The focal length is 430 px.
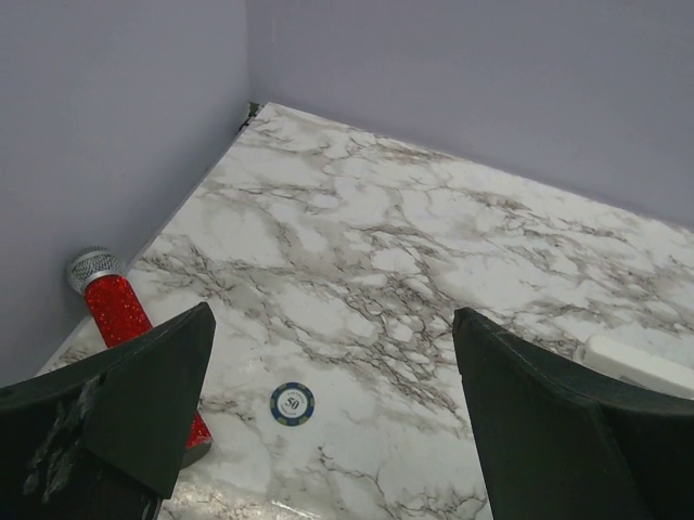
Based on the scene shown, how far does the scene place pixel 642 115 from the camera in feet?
1.85

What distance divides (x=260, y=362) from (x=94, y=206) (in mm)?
225

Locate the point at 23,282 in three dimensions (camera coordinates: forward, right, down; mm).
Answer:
(355, -276, 14)

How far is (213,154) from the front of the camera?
2.048ft

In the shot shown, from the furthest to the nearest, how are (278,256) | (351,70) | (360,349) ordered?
(351,70)
(278,256)
(360,349)

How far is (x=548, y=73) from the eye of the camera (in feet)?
1.83

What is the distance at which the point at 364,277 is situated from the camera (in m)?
0.49

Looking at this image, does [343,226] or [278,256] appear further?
[343,226]

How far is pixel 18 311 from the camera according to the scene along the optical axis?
0.36m

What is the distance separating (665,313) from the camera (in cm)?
52.6

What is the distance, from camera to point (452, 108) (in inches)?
24.72

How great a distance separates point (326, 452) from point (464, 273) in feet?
0.88

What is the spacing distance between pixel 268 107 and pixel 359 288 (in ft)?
1.21

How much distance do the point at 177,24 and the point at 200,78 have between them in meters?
0.08

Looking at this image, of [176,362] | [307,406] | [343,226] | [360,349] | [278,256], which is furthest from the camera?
[343,226]

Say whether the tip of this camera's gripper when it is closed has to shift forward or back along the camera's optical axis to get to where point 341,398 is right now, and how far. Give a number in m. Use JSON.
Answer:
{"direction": "forward", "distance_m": 0.243}

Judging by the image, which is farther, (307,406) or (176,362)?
(307,406)

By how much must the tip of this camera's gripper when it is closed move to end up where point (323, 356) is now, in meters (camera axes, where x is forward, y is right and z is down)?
(0.267, -0.019, 0.071)

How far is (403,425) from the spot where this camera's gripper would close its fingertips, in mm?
273

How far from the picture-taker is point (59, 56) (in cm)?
32.8

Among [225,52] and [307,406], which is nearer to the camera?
[307,406]

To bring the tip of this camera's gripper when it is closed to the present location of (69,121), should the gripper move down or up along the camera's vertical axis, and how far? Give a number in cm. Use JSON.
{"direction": "up", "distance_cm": 14.0}

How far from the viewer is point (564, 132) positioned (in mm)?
609

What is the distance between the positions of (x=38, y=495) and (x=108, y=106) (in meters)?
0.42

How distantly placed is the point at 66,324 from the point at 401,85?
0.52 meters

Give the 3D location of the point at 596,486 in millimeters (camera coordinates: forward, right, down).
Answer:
(65, 39, 35)

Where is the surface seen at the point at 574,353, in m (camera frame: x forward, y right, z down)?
(0.464, 0.247, 0.098)
